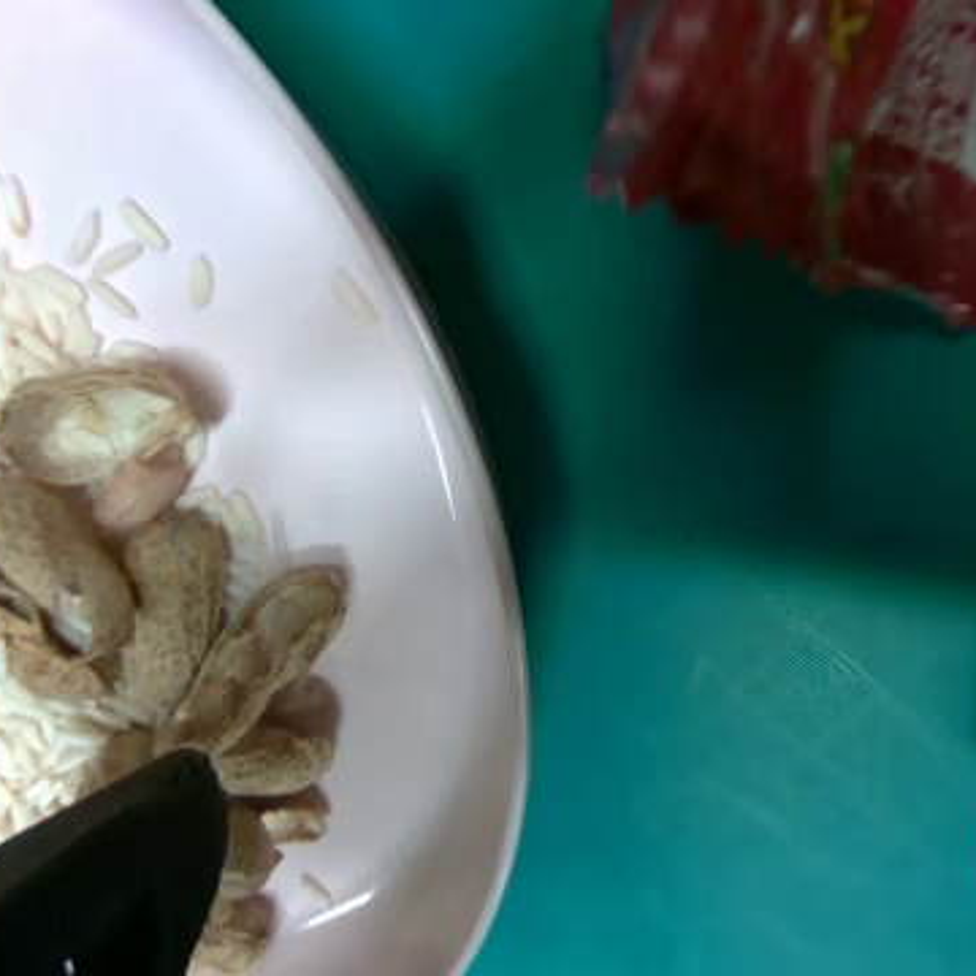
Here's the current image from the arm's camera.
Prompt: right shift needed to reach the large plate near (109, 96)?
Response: No

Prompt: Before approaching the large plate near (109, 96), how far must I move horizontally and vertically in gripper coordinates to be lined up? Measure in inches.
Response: The sideways and vertical offset from the gripper's axis to the large plate near (109, 96) is 2.1 in to the left and 2.7 in up.

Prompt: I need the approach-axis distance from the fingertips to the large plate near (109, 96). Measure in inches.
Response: To be level with the large plate near (109, 96), the gripper must still advance 1.3 in.

